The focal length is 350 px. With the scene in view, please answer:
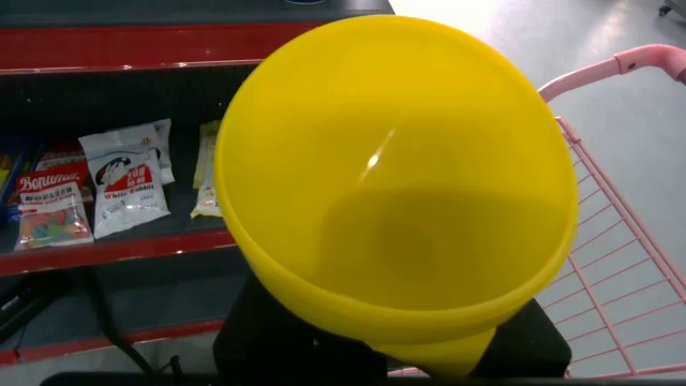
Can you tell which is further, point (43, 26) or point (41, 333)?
point (41, 333)

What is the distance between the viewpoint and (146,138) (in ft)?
2.318

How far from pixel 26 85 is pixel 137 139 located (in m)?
0.210

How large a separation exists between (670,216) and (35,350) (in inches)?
87.27

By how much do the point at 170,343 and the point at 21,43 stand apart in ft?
2.933

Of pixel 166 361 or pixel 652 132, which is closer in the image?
pixel 166 361

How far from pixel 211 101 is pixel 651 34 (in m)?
2.673

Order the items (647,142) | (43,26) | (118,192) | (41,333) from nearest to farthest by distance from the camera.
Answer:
1. (43,26)
2. (118,192)
3. (41,333)
4. (647,142)

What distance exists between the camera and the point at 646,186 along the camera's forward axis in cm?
150.1

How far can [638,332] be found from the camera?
1.163m

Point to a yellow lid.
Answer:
(397, 182)

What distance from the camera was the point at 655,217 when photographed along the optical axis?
1422 millimetres

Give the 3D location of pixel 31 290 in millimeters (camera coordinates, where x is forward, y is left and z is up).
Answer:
(927, 807, -254)

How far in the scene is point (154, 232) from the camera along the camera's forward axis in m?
0.647

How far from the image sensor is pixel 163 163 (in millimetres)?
699

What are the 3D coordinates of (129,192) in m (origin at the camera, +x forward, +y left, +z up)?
(0.653, 0.390, 0.001)

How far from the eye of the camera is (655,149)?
161.8 cm

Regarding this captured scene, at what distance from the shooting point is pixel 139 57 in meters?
0.341
